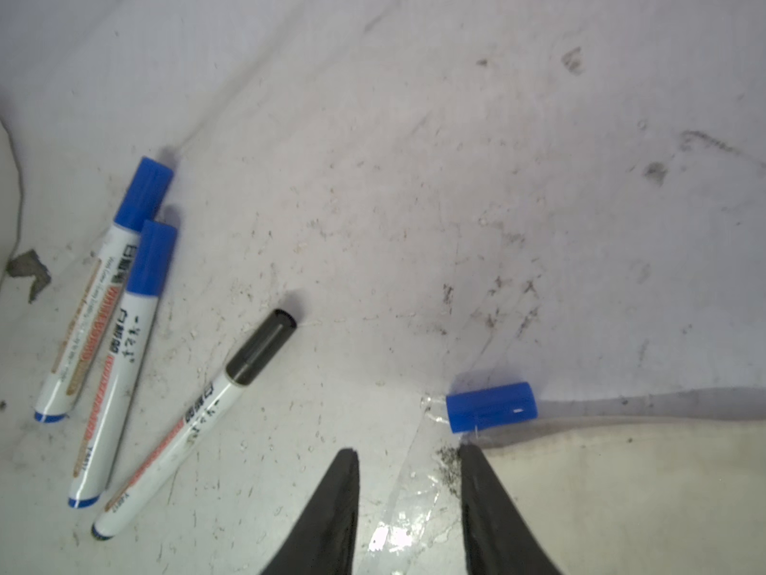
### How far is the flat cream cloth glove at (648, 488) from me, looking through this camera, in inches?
4.7 in

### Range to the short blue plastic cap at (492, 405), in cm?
12.8 cm

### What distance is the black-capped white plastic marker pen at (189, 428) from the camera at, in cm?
14.7 cm

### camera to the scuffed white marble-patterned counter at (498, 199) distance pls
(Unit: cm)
13.9 cm

